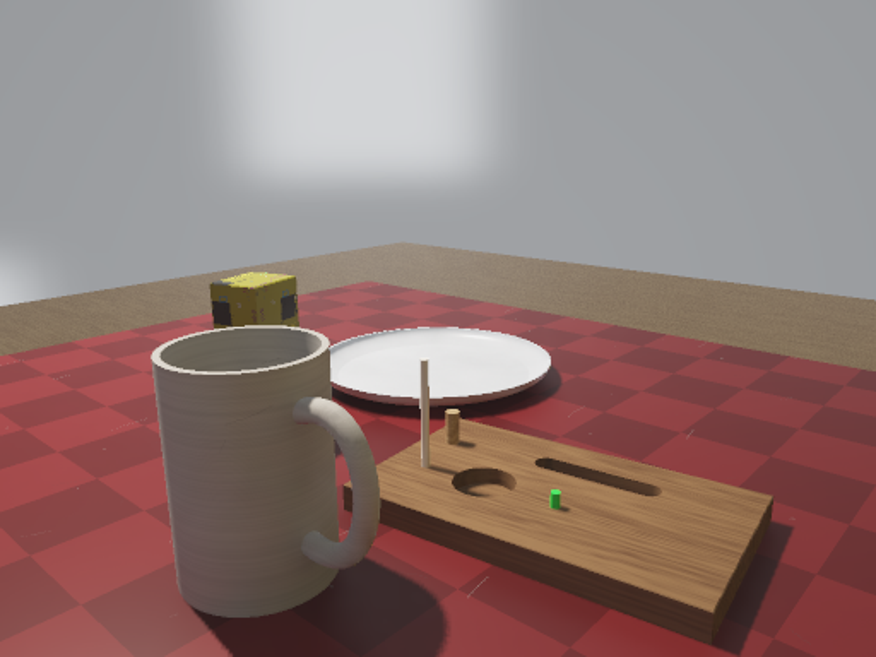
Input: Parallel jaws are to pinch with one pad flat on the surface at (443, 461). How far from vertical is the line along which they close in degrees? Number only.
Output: 0
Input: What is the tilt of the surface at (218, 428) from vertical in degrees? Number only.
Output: 0
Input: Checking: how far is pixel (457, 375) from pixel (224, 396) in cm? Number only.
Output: 31
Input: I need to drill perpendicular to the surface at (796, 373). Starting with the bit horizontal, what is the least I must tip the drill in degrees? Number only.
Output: 90
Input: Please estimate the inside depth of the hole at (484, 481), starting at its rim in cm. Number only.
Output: 1
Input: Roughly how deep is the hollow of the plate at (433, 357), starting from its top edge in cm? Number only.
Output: 1
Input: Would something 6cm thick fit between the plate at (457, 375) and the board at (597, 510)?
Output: no
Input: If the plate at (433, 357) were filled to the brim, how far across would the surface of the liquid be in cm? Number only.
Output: 18
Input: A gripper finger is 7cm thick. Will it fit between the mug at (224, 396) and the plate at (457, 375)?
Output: yes
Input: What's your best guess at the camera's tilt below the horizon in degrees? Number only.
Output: 15
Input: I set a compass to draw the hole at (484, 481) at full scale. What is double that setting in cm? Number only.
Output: 3
